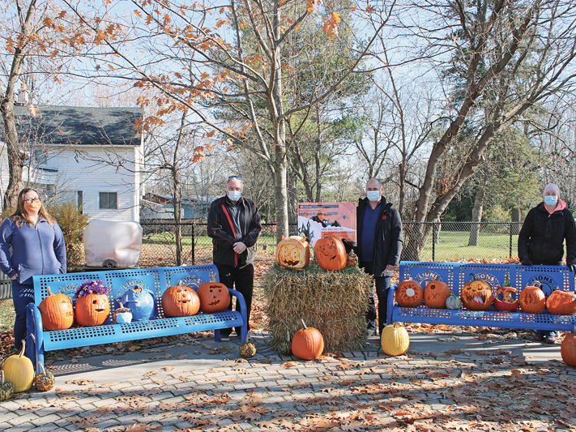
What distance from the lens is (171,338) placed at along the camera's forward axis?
5.50 metres

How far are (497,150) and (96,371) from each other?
13076mm

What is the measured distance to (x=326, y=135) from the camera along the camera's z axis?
21539 mm

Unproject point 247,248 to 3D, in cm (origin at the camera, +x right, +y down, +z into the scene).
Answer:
(-52, 41, 541)

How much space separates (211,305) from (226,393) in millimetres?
1458

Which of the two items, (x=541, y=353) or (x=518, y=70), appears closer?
(x=541, y=353)

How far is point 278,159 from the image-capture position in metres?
7.02

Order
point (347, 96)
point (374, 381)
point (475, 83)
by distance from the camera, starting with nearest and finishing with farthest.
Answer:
point (374, 381), point (475, 83), point (347, 96)

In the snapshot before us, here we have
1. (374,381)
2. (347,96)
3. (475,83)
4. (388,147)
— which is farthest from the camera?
(388,147)

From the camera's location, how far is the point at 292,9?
8015 millimetres

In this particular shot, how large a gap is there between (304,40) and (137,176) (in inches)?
639

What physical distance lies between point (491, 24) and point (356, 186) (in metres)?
19.0

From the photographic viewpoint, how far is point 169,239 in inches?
489

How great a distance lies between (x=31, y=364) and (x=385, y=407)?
10.1ft

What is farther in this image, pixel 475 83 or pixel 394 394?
pixel 475 83

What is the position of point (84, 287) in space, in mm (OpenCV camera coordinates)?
(-2152, 754, 4496)

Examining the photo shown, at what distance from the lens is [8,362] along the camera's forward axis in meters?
3.67

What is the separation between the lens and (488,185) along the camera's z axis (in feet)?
73.2

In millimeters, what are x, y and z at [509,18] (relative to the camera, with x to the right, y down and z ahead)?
(4707, -4191, 8895)

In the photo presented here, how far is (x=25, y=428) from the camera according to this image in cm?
308

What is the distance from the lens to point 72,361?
181 inches

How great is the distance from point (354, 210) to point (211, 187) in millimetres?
18406

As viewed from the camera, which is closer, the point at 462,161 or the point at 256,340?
the point at 256,340
